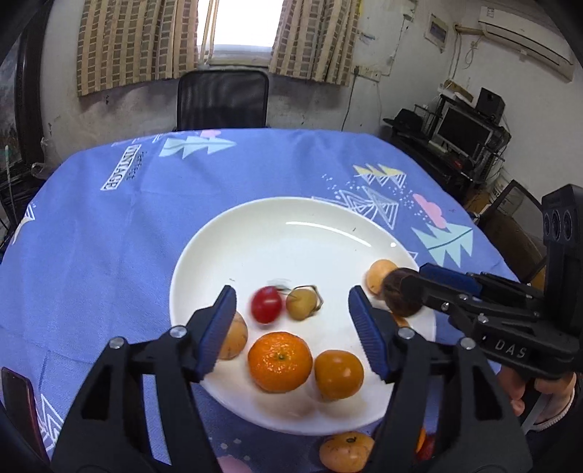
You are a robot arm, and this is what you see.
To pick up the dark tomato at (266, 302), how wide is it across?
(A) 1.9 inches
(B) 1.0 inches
B
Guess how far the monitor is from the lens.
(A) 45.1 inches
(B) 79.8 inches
A
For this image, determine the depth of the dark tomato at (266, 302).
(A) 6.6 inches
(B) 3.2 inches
A
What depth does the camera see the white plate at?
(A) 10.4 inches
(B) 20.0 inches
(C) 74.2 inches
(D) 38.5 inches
A
